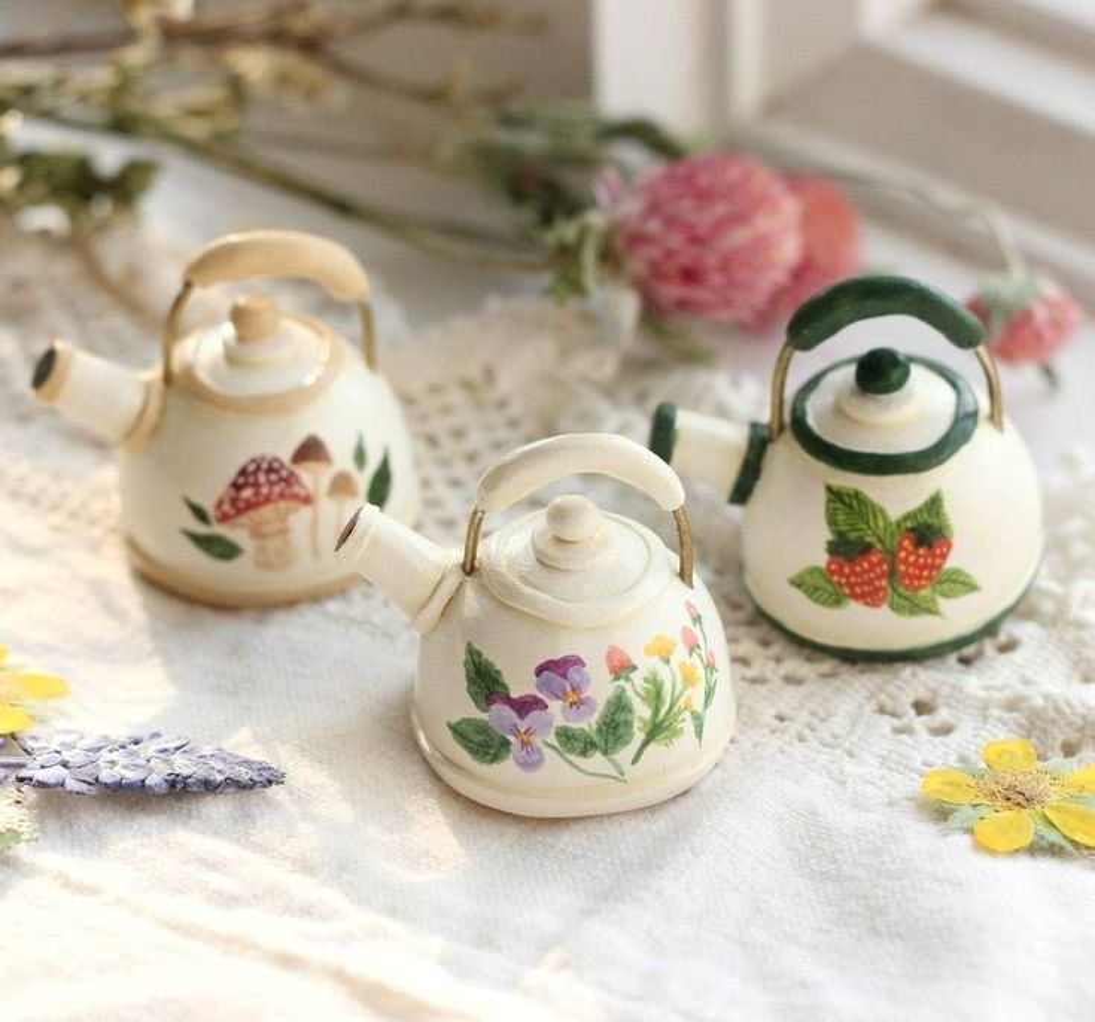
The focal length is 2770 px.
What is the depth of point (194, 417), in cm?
29.4
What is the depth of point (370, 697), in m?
0.290
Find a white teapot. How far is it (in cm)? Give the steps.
Location: (559, 639)
Edges: (478, 484), (654, 800)
Size in pixels = sqrt((654 - 478)^2 + (800 - 484)^2) = 362 px
Real size: about 3.5 cm
Depth = focal length * real size / size in pixels = 2770 * 3.5 / 362 = 26.8 cm
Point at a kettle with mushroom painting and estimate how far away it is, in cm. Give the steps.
Location: (248, 431)
Edges: (227, 604), (271, 231)
Size in pixels = sqrt((271 - 227)^2 + (604 - 231)^2) = 376 px
Real size: about 4.0 cm
Depth = focal length * real size / size in pixels = 2770 * 4.0 / 376 = 29.5 cm
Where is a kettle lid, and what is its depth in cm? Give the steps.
Location: (575, 563)
Edges: (478, 559), (675, 568)
Size in pixels = sqrt((675 - 478)^2 + (568 - 559)^2) = 197 px
Real size: about 1.9 cm
Depth = focal length * real size / size in pixels = 2770 * 1.9 / 197 = 26.7 cm
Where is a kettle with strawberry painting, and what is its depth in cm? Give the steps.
Location: (875, 484)
Edges: (797, 312), (946, 651)
Size in pixels = sqrt((946 - 797)^2 + (651 - 312)^2) = 370 px
Real size: about 3.8 cm
Depth = focal length * real size / size in pixels = 2770 * 3.8 / 370 = 28.4 cm
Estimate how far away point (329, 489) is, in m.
0.297
